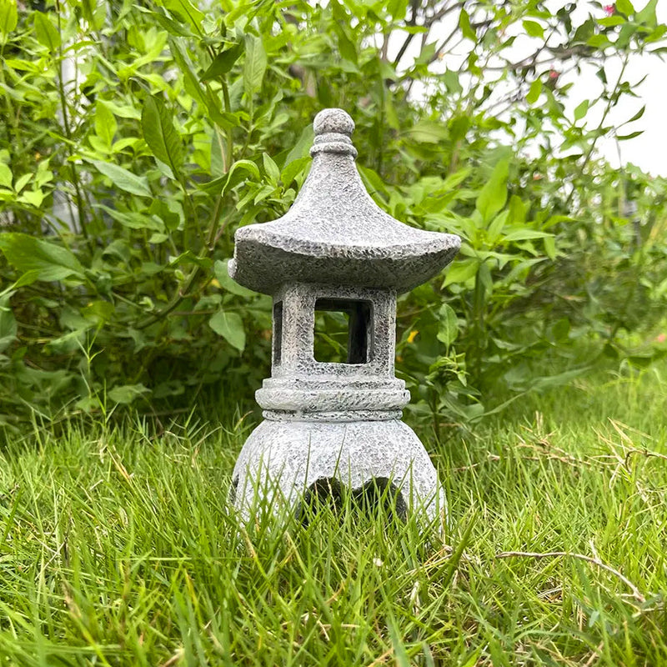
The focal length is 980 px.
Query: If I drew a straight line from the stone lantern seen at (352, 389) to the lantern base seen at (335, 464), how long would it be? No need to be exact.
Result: 51 mm.
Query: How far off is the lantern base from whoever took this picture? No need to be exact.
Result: 615 mm.
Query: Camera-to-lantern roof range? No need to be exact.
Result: 618 mm.
